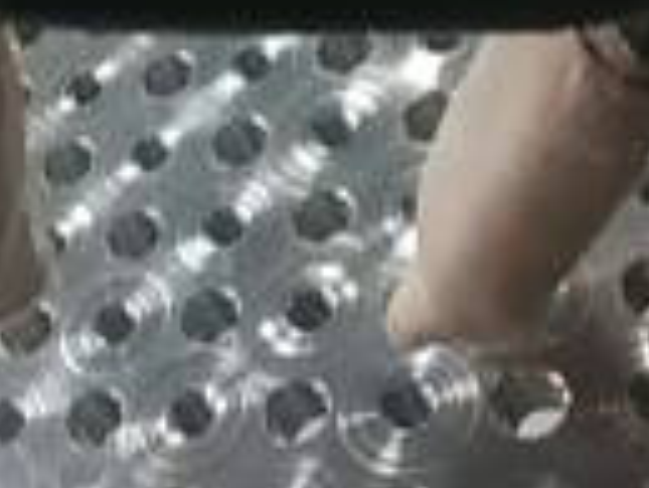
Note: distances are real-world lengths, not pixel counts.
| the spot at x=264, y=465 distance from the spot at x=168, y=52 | 7 centimetres. |
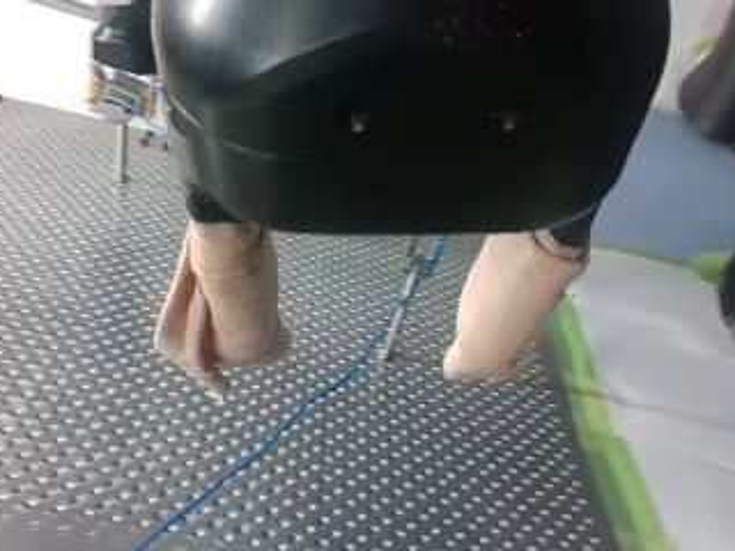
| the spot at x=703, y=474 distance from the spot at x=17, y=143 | 87 centimetres. |
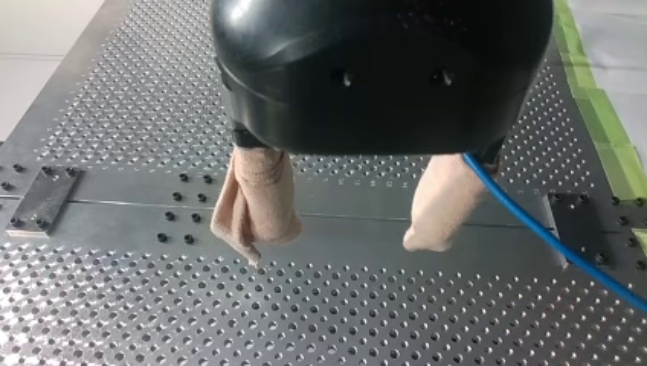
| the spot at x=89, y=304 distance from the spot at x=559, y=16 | 86 centimetres. |
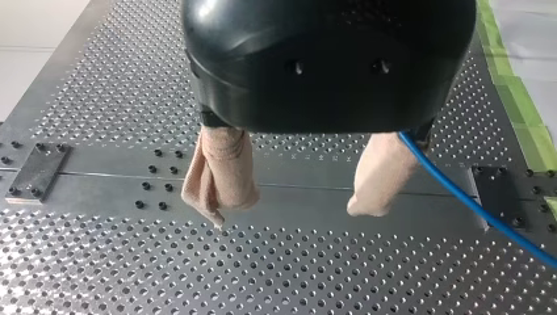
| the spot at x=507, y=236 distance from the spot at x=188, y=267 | 39 centimetres. |
